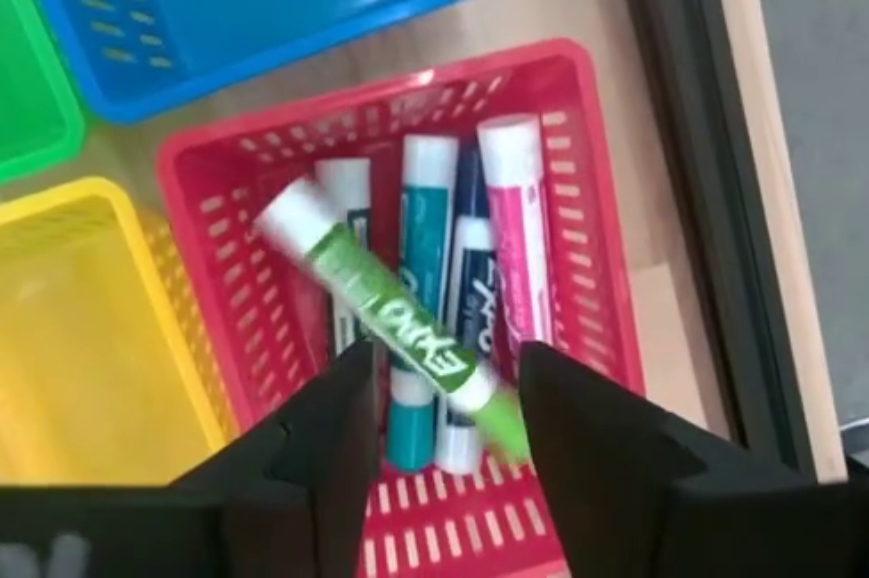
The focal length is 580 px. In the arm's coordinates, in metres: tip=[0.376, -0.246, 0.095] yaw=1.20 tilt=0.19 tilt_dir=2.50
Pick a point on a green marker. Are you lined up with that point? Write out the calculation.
Green marker: at (301, 223)
Spot straight below the gripper: (410, 271)
Error right in the picture ≈ -0.033 m
Error up in the picture ≈ 0.018 m
Picture right, in the arm's axes = (cos(yaw), sin(yaw)) = (cos(1.20), sin(1.20)) = (0.362, 0.932)
Picture up, in the arm's axes = (-sin(yaw), cos(yaw)) = (-0.932, 0.362)
Move = error right × picture right + error up × picture up = -0.033 × (0.362, 0.932) + 0.018 × (-0.932, 0.362) = (-0.029, -0.024) m
New position = tip + move = (0.376, -0.246) + (-0.029, -0.024) = (0.347, -0.270) m
Distance to move = √((-0.029)² + (-0.024)²) = 0.038 m
Lined up (within 0.02 m)? 0.038 ≥ 0.02, so no
